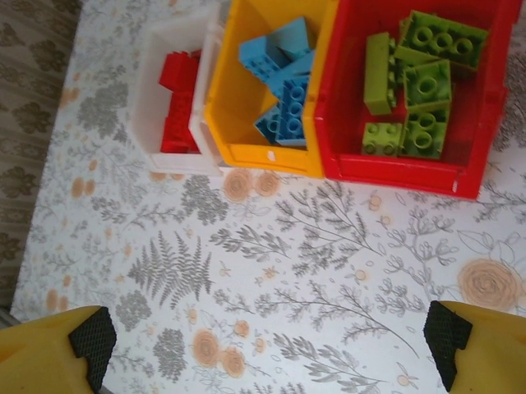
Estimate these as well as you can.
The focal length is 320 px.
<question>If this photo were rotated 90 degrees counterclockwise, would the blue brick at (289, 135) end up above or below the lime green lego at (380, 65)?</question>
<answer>below</answer>
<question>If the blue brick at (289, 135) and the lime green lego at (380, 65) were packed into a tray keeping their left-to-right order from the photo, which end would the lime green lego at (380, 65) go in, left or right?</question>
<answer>right</answer>
